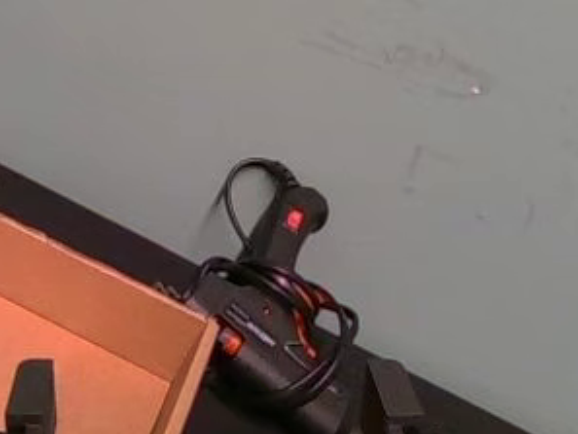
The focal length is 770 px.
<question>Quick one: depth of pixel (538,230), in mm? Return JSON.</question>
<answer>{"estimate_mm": 409}</answer>
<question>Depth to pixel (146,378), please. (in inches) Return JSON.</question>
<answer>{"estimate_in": 13.4}</answer>
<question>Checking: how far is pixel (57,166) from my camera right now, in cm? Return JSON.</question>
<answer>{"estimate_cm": 43.3}</answer>
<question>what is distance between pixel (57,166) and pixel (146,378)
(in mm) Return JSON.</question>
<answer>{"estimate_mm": 154}</answer>
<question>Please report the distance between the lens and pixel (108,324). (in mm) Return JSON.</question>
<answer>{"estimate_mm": 338}</answer>
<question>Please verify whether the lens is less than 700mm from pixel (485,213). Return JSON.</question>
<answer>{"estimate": true}</answer>
